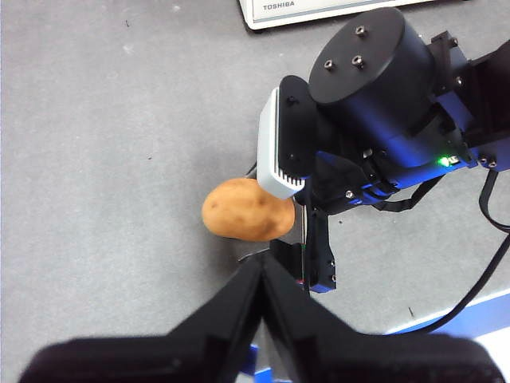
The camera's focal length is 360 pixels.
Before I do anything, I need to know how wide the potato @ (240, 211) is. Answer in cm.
5.5 centimeters.
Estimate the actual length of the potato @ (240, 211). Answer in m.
0.082 meters.
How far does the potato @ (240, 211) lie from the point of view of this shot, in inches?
11.8 inches.
